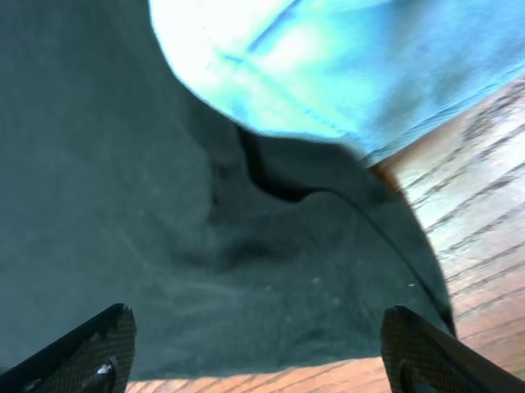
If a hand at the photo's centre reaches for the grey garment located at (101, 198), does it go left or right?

left

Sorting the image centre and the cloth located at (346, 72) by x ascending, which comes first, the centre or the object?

the centre

